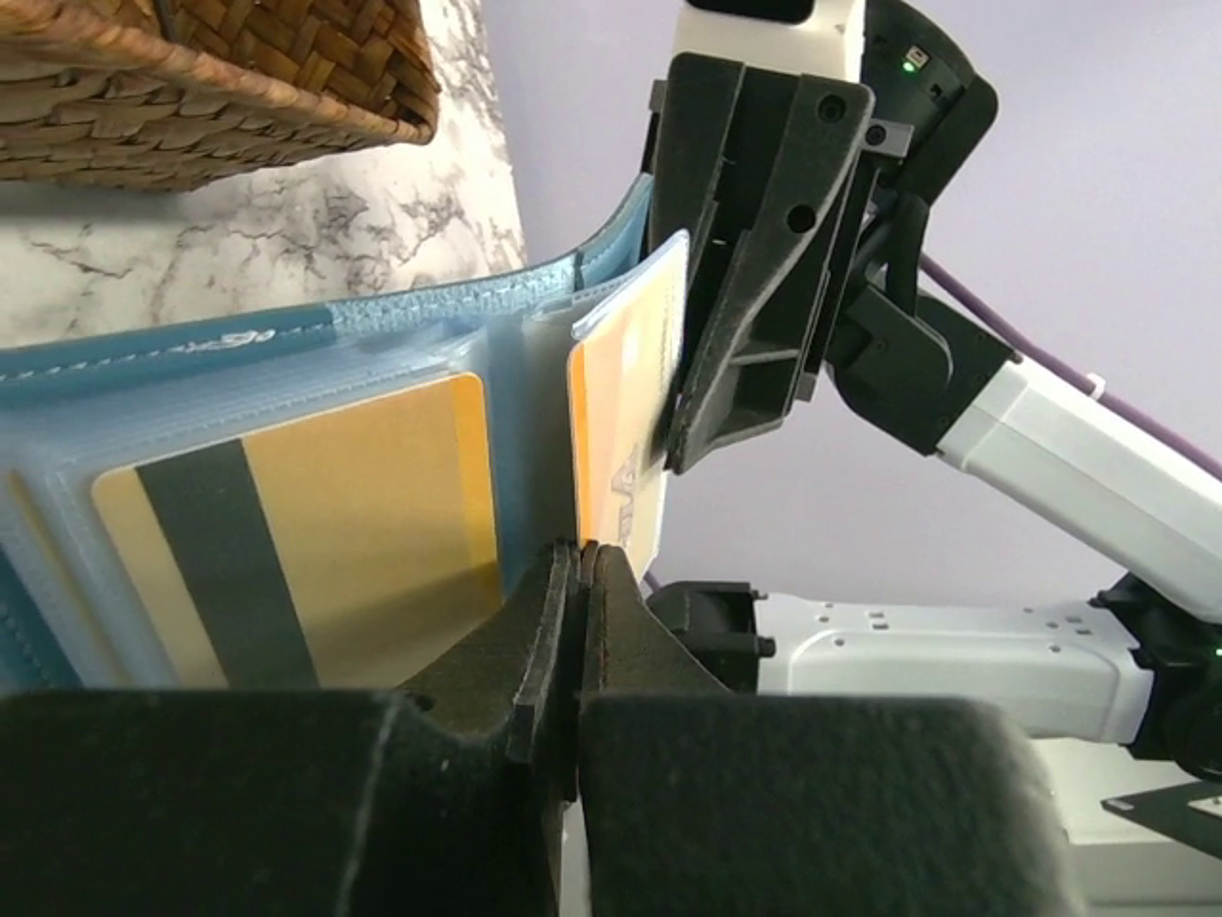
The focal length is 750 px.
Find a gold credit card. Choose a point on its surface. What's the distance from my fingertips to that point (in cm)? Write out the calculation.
Where the fingertips would meet: at (583, 563), depth ≈ 14.9 cm
Gold credit card: at (316, 549), depth ≈ 11.1 cm
Forward = object depth − fingertip depth = 11.1 − 14.9 = -3.8 cm
Right of the fingertips ≈ -3.8 cm
Down from the fingertips ≈ -0.7 cm
Total distance = √(forward² + right² + down²) = √((-3.8)² + (-3.8)² + (-0.7)²) = 5.4 cm
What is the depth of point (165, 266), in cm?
20.7
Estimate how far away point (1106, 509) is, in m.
0.34
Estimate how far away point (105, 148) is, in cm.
14.5
